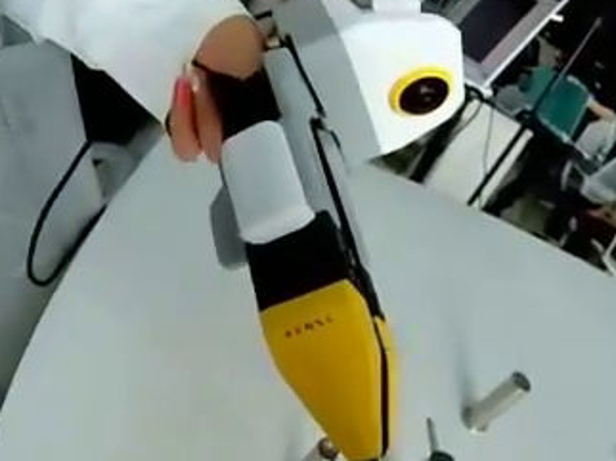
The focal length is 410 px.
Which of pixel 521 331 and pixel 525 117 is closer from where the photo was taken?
pixel 521 331

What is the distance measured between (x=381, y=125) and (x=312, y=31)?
0.051 m

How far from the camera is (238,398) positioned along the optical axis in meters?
0.241

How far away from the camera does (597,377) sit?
0.403 m

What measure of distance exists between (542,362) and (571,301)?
0.718ft

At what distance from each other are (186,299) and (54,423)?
137 millimetres

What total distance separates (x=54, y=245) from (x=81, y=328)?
0.090 m

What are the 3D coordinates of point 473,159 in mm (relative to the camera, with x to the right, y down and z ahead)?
(851, -396, 1991)

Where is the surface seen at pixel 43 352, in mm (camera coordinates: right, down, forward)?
(-174, 69, 214)

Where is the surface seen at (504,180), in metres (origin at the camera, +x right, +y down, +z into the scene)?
(1.135, -0.328, 2.187)

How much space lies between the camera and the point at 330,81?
14.1 cm

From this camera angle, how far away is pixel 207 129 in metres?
0.156

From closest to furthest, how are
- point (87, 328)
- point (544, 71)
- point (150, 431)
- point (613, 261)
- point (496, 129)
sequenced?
1. point (150, 431)
2. point (87, 328)
3. point (544, 71)
4. point (496, 129)
5. point (613, 261)

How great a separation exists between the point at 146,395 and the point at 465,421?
245mm

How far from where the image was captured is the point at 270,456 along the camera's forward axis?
216mm

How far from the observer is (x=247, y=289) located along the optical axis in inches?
12.68

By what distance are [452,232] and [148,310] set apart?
0.418 m

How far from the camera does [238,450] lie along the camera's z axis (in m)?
0.212

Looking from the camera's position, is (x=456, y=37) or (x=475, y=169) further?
(x=475, y=169)

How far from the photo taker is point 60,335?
229 mm

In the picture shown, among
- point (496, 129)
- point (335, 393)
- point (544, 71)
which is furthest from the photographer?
point (496, 129)

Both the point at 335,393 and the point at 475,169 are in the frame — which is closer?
the point at 335,393

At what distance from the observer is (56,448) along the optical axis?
171 mm
